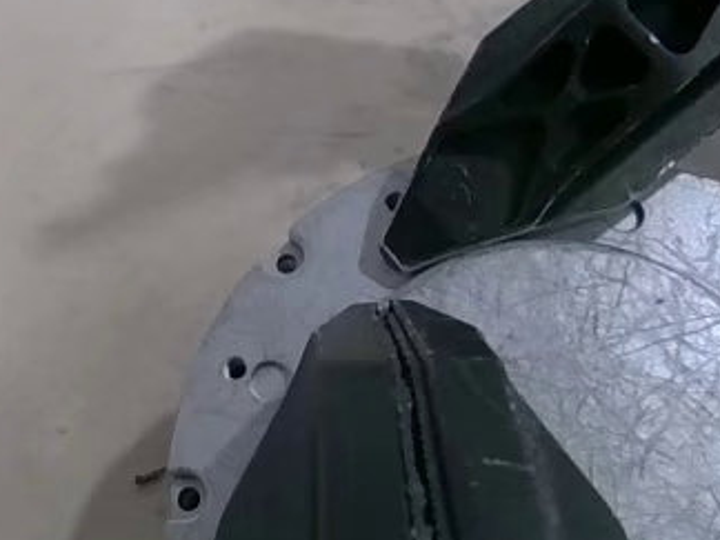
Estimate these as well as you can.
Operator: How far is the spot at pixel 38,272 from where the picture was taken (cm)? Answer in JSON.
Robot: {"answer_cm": 16.4}
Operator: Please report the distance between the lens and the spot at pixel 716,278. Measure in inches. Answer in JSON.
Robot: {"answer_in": 4.4}
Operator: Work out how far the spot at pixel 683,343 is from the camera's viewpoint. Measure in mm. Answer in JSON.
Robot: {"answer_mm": 109}
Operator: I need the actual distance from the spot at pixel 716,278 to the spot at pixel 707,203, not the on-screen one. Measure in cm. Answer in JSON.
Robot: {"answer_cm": 1.2}
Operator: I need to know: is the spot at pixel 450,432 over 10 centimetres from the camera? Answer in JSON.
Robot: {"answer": false}
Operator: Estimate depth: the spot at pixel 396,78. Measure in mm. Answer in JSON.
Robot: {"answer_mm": 194}
